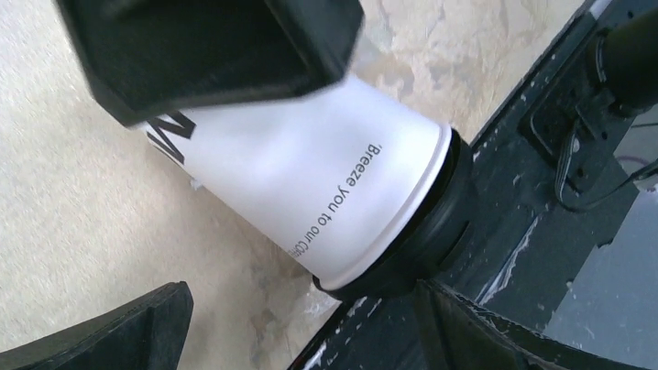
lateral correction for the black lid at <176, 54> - left
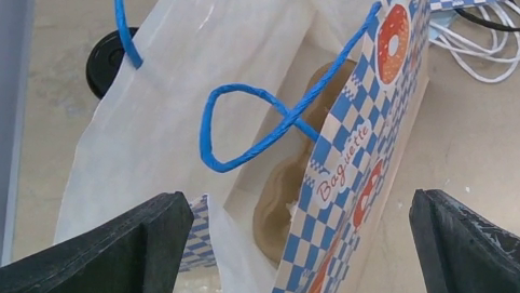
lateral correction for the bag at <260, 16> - left
